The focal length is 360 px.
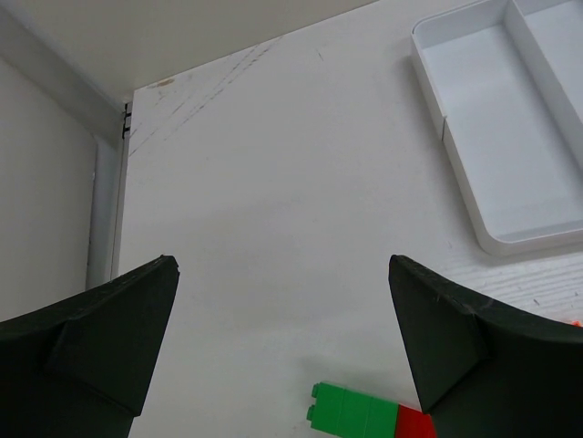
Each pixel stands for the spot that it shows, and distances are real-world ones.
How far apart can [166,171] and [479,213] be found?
0.370 m

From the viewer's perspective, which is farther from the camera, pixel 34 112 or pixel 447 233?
pixel 34 112

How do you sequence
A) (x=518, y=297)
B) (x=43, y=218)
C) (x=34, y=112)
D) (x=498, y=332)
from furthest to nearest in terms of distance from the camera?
(x=34, y=112) > (x=43, y=218) > (x=518, y=297) > (x=498, y=332)

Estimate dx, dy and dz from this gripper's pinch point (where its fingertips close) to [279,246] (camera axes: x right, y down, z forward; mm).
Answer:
(-10, 8, 227)

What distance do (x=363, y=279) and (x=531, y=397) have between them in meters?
0.279

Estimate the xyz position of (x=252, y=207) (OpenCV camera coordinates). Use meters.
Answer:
(-0.047, -0.019, 0.405)

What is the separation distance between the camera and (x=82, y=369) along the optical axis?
86 mm

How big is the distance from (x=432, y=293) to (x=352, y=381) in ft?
0.770

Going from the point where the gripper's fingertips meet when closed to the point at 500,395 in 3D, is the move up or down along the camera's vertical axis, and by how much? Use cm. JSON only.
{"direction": "down", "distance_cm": 1.7}

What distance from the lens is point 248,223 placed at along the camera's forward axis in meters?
0.399

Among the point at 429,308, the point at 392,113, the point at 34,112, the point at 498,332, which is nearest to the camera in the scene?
the point at 498,332

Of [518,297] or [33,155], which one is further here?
[33,155]

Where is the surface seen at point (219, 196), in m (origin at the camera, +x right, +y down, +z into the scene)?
(-0.089, -0.033, 0.425)

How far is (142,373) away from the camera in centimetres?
11.8

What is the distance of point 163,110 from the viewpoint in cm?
51.4

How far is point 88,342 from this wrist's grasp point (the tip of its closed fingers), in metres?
0.077

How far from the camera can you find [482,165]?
1.125 feet

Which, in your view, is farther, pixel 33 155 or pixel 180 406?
pixel 33 155

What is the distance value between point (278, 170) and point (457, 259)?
8.39 inches

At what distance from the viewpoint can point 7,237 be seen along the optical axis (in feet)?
1.344

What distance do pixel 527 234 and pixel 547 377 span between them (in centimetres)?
30.2

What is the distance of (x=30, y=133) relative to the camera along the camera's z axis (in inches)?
19.02

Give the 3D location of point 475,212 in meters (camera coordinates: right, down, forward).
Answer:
(0.159, -0.010, 0.309)

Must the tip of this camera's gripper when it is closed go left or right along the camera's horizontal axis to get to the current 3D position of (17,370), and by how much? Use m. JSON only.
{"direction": "left", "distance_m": 0.046}

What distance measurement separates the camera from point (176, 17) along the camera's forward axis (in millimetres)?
458

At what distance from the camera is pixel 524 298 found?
29.3cm

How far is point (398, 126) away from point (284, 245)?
0.181m
